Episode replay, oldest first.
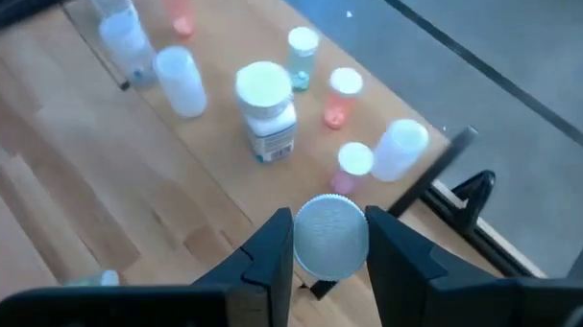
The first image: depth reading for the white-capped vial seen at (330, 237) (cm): 9.9
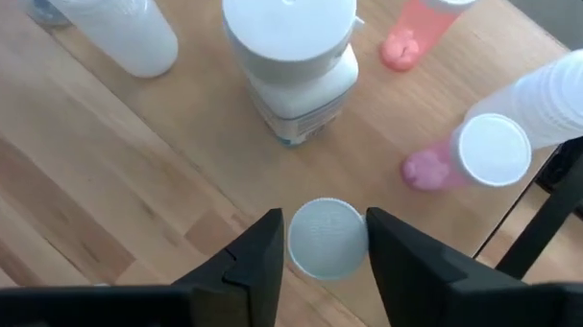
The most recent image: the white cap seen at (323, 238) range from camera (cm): 10.4
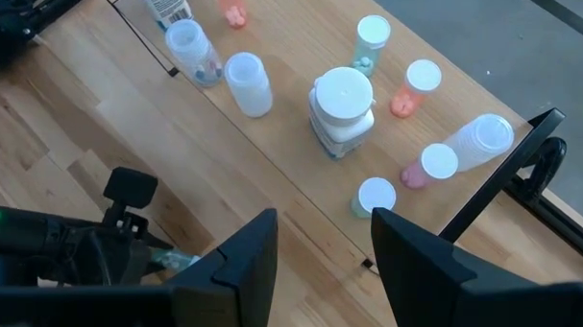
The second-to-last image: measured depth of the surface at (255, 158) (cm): 16.5
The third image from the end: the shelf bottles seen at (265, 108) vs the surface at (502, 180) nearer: shelf bottles seen at (265, 108)
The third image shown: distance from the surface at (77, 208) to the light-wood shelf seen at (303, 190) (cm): 35.0
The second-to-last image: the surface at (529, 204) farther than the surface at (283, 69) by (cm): 22.0
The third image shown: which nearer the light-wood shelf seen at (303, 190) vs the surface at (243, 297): surface at (243, 297)
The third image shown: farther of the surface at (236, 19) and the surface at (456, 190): surface at (236, 19)
